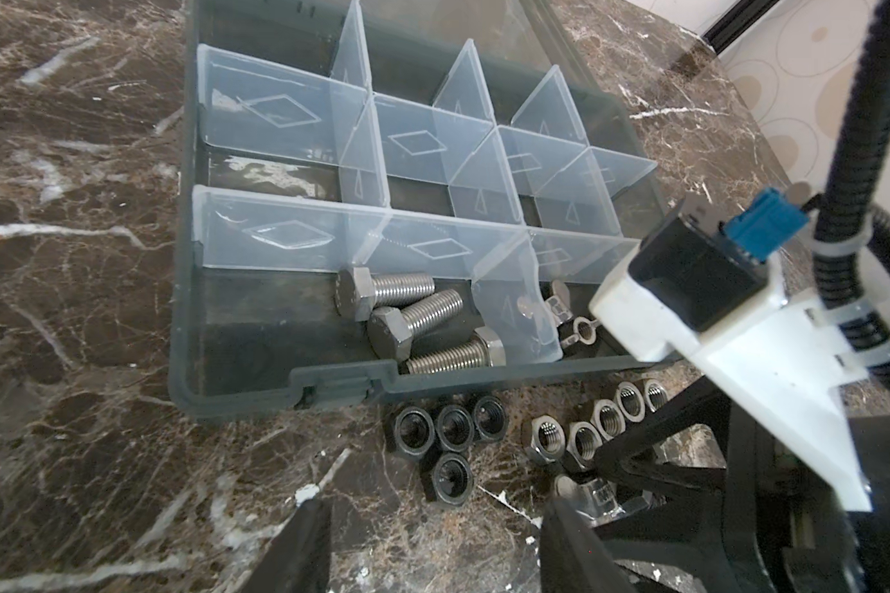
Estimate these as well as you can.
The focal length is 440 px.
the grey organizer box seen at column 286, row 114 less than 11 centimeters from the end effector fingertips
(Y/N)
N

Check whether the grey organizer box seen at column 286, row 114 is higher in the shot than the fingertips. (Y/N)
Y

